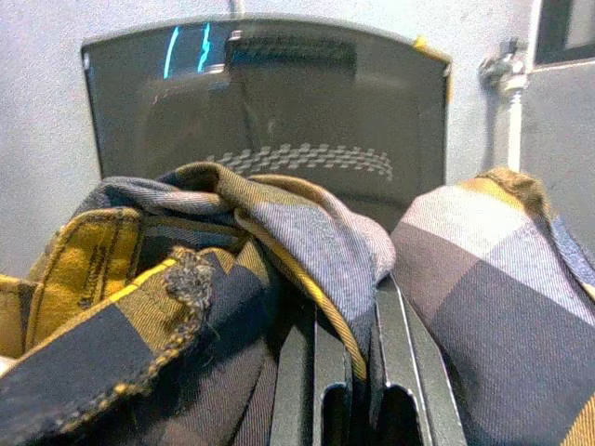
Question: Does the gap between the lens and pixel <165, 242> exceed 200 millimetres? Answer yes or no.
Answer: No.

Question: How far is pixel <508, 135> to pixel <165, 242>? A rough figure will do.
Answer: Roughly 731 millimetres.

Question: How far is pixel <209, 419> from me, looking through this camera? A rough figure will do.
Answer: Roughly 72 millimetres.

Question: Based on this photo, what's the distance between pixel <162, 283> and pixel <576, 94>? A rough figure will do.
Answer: Roughly 832 millimetres.

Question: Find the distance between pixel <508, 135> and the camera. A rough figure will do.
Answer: Roughly 683 millimetres.

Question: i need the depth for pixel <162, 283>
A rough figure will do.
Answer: Roughly 72 millimetres.

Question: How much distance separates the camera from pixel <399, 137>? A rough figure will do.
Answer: Roughly 500 millimetres.

